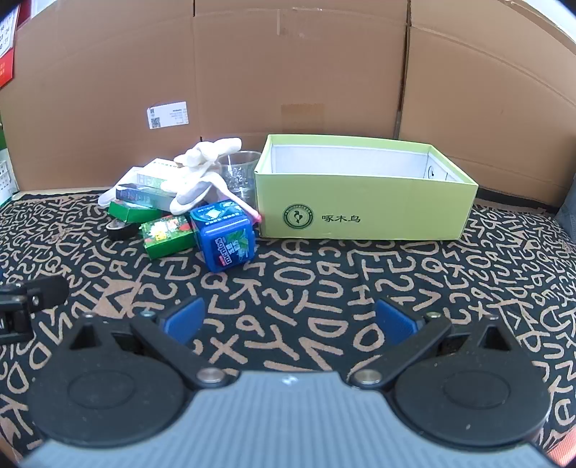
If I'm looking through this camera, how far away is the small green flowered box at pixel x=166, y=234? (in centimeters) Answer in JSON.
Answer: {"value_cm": 30.2}
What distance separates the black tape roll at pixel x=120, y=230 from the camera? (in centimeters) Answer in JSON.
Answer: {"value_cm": 31.4}
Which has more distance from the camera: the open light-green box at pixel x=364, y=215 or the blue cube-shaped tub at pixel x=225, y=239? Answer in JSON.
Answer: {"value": "open light-green box"}
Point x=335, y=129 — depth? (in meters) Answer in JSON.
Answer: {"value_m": 0.416}
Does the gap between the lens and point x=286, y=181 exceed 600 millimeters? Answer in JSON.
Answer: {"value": false}
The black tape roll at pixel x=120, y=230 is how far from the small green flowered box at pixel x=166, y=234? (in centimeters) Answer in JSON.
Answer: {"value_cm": 8.1}
